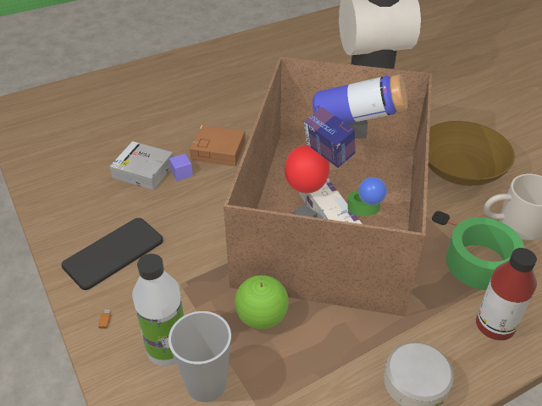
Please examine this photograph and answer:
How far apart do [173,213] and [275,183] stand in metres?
0.187

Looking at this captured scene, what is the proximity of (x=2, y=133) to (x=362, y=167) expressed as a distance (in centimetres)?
69.1

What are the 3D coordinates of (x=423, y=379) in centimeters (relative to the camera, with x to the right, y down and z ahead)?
(19.1, 22.2, 78.7)

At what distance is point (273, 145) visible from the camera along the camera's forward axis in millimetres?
1135

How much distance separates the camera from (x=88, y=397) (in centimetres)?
80.7

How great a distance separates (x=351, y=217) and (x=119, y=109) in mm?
558

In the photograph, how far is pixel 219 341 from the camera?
0.792 meters

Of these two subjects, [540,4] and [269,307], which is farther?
[540,4]

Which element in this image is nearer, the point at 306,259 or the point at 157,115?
the point at 306,259

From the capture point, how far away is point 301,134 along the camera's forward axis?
1186 mm

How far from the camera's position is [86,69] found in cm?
281.6

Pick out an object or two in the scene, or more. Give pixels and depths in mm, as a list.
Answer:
- bottle [157,308]: 754 mm
- phone [111,253]: 975 mm

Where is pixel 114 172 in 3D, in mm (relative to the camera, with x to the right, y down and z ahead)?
(-275, -54, 1099)

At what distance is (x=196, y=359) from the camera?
819 mm

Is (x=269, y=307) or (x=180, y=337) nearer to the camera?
(x=180, y=337)

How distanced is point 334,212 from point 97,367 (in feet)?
1.381

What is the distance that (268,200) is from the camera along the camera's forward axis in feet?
3.500

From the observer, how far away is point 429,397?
2.527 ft
